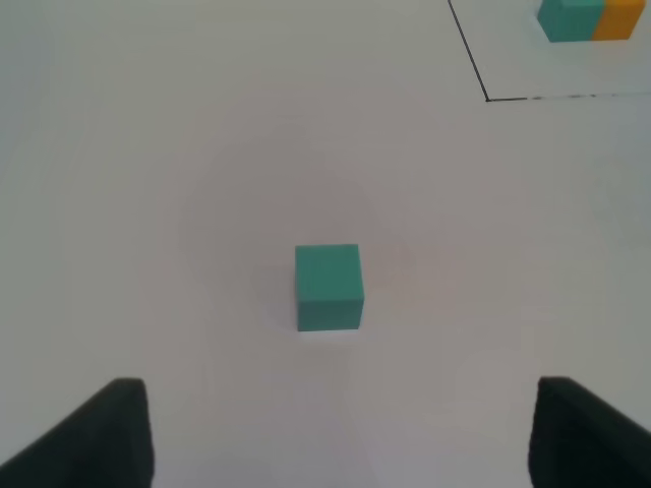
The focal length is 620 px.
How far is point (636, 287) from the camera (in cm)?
37.8
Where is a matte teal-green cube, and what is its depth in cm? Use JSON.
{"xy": [329, 285], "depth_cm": 33.2}
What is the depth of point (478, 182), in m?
0.427
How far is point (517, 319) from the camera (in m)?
0.364
